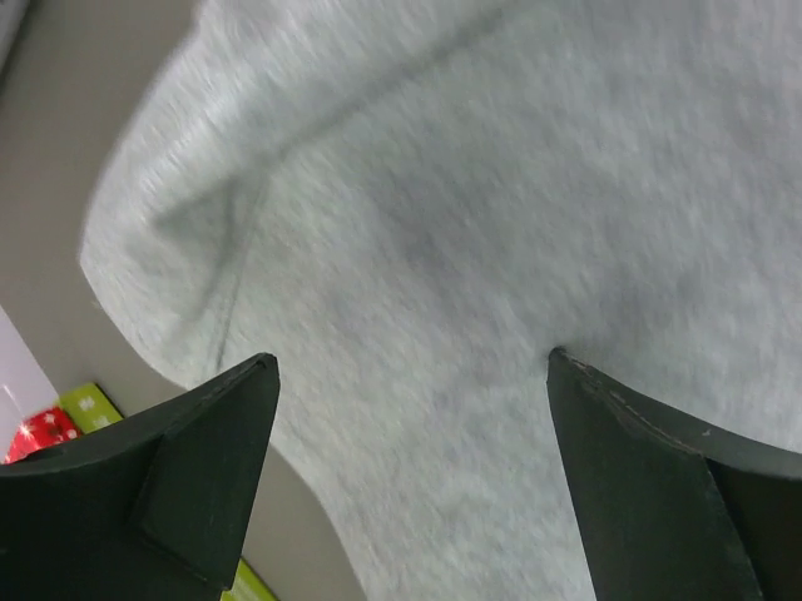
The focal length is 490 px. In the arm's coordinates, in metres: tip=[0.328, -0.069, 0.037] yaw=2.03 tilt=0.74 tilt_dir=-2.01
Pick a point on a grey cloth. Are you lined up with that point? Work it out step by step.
Grey cloth: pixel (405, 197)
Spot straight below the gripper: (442, 340)
Gap right in the image ≈ -0.012 m
Gap up in the image ≈ 0.047 m
Image right, in the arm's axes = (cos(yaw), sin(yaw)) = (cos(2.03), sin(2.03)) = (-0.443, 0.896)
Image up, in the arm's axes = (-sin(yaw), cos(yaw)) = (-0.896, -0.443)
Move = gap right * image right + gap up * image up = -0.012 * (-0.443, 0.896) + 0.047 * (-0.896, -0.443) = (-0.037, -0.032) m
Goal = tip + move = (0.328, -0.069) + (-0.037, -0.032) = (0.291, -0.101) m
Distance to move = sqrt((-0.037)^2 + (-0.032)^2) = 0.049 m
Lined up (within 0.02 m)? 0.049 >= 0.02, so no
